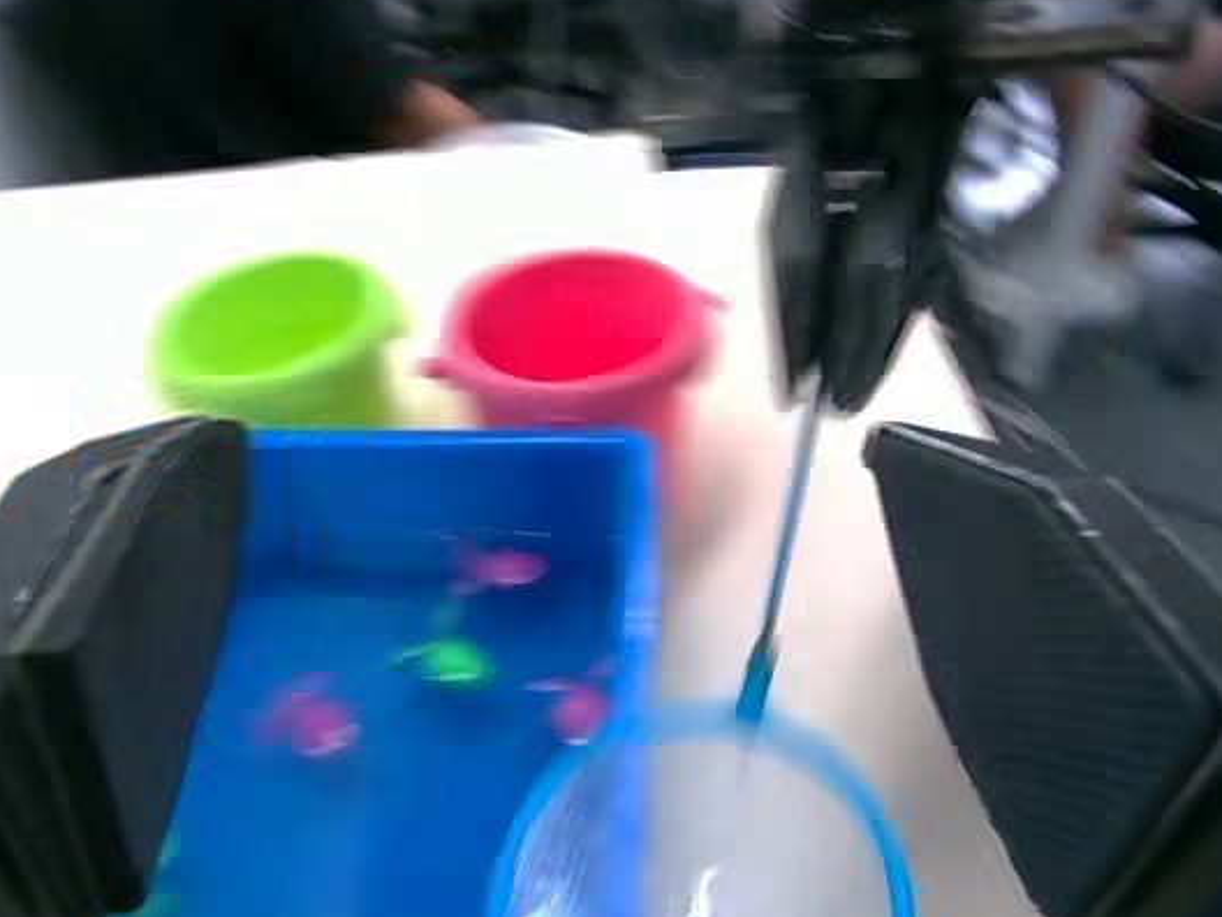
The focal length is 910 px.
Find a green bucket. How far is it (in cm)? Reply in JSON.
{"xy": [311, 371], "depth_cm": 36.2}
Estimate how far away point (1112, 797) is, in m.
0.063
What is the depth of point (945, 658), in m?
0.085
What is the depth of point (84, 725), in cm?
6.0
